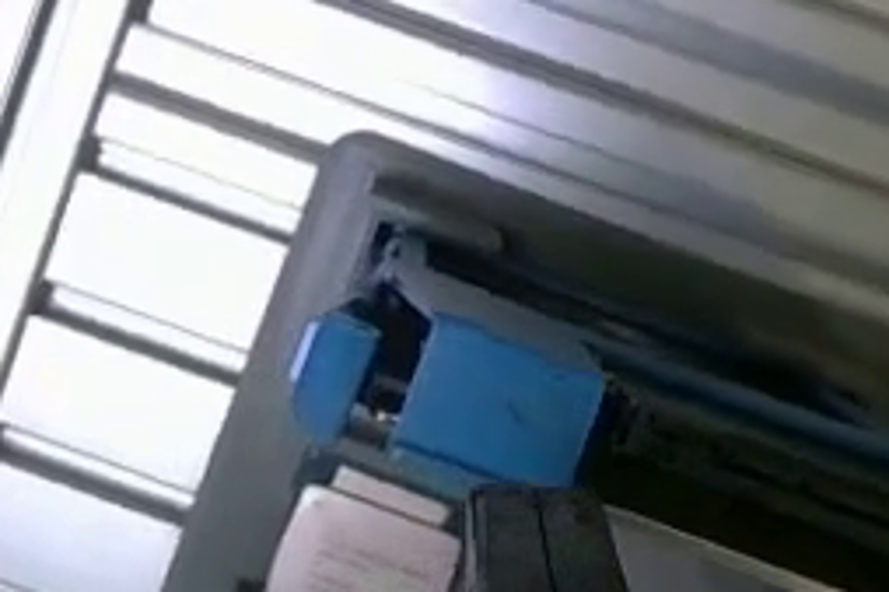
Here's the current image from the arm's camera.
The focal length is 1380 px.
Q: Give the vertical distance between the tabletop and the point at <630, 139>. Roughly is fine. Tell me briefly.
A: Relative to the tabletop, the height of the point at <630, 139> is 0 centimeters.
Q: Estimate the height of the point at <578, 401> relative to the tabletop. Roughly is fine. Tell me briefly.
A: The point at <578, 401> is 16 centimeters above the tabletop.
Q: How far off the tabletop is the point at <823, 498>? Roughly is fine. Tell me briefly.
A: The point at <823, 498> is 15 centimeters above the tabletop.
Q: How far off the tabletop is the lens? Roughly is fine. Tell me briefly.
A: The camera is 35 centimeters above the tabletop.
